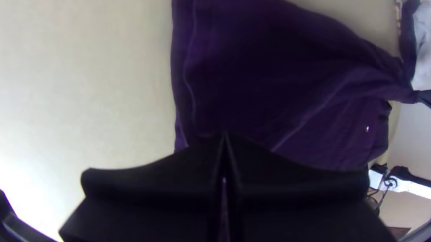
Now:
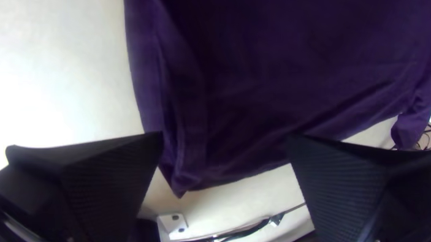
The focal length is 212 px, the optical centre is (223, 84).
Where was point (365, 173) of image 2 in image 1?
on the gripper
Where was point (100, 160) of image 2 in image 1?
on the gripper
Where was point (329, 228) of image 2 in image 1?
on the gripper
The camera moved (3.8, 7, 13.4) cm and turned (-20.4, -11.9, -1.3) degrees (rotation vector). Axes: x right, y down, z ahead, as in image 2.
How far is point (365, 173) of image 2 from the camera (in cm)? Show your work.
Match in image 1: it moves with the camera, so can't triangulate
Depth by eye ≈ 4.8 cm
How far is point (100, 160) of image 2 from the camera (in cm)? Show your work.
Match in image 1: it moves with the camera, so can't triangulate
Depth by eye ≈ 5.5 cm
